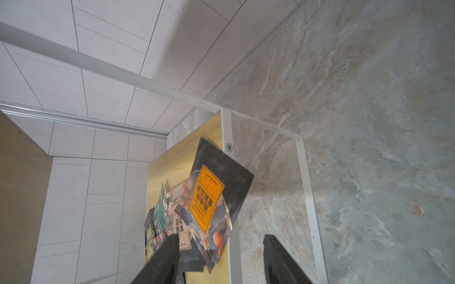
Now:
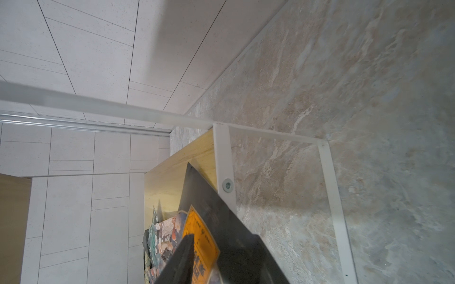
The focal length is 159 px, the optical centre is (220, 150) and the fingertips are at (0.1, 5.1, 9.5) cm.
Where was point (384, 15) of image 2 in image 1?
[339, 48]
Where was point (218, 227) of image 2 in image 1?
[223, 172]
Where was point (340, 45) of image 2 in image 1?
[311, 66]
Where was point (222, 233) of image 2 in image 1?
[226, 175]
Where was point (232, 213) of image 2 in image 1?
[234, 161]
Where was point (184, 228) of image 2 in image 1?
[197, 181]
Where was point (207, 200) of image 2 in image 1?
[216, 158]
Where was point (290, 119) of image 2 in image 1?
[275, 120]
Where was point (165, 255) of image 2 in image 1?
[177, 210]
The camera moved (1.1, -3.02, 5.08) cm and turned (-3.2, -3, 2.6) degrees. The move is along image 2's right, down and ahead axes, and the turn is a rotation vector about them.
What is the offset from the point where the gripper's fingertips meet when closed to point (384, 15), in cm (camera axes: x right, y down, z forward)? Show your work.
Same point in image 1: (339, 48)
Lens distortion: small
Without the rotation = (339, 48) rotated by (3.2, 3, -2.6) degrees = (352, 24)
Disparity in x = 352 − 384 = -32 px
Pixels from centre = 352 − 220 = 132 px
Depth = (focal length × move right − pixels from centre × move ahead) ÷ disparity = (159 × 1.1 − 132 × 5.08) ÷ (-32) = (174.9 − 670.56) ÷ (-32) = -495.66 ÷ (-32) = 15.5 cm
Right of the camera ≈ 16.0 cm
Down from the camera ≈ -12.2 cm
From the fingertips = (right, down, depth) − fingertips = (16.0, -12.2, 15.5) − (0.1, 5.1, 9.5) = (15.9, -17.3, 6.0) cm
Between the fingers? no
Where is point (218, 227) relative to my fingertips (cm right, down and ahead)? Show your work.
Same point in image 1: (223, 172)
Lens distortion: small
Without the rotation = (223, 172) rotated by (3.2, 3, -2.6) degrees = (232, 163)
Disparity in y = 163 − 227 = -64 px
Pixels from centre = 163 − 150 = 13 px
Depth = (focal length × move down − pixels from centre × move ahead) ÷ disparity = (159 × (-3.02) − 13 × 5.08) ÷ (-64) = (-480.18 − 66.04) ÷ (-64) = -546.22 ÷ (-64) = 8.5 cm
Right of the camera ≈ -0.1 cm
Down from the camera ≈ 3.8 cm
From the fingertips = (right, down, depth) − fingertips = (-0.1, 3.8, 8.5) − (0.1, 5.1, 9.5) = (-0.2, -1.3, -1.0) cm
Between the fingers? maybe
